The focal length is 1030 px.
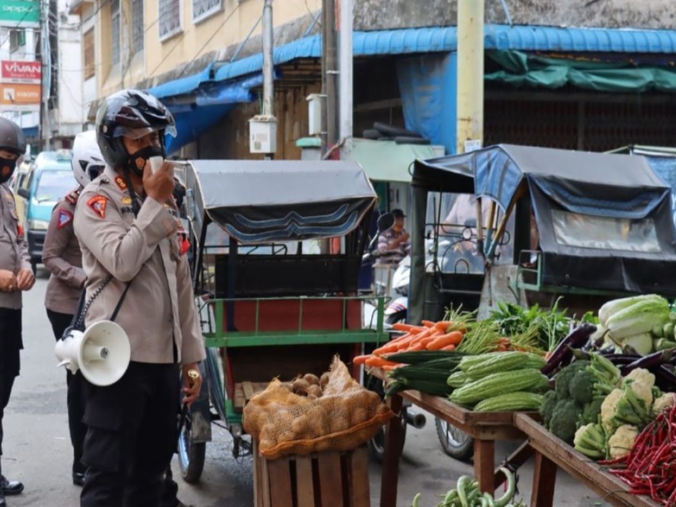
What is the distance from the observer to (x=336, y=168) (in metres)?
7.19

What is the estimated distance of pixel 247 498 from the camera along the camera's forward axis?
6.66 metres

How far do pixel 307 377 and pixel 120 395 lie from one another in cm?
195

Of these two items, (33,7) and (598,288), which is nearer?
(598,288)

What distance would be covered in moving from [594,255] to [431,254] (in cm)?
231

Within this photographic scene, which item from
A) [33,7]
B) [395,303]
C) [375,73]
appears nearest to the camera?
[395,303]

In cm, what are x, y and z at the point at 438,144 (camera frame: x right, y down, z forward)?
(140, -153, 1440)

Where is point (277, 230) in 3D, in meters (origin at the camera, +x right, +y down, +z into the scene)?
(-0.39, -0.15, 6.67)

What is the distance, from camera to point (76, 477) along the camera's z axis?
6794 millimetres

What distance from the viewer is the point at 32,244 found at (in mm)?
19833

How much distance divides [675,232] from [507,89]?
24.4ft

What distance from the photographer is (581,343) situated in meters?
4.90

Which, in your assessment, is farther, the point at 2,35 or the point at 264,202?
the point at 2,35

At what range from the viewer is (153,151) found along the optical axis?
14.7 feet

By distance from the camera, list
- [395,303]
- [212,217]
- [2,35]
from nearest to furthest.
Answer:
[212,217] → [395,303] → [2,35]

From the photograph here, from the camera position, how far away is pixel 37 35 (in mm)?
45124

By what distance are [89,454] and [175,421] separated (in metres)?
0.45

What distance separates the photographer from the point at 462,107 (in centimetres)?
1125

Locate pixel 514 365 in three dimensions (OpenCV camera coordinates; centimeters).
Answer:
(79, 51, 463)

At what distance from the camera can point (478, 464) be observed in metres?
4.28

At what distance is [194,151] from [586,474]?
84.1 ft

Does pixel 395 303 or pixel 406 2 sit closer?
pixel 395 303

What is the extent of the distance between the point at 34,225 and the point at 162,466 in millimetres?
16441
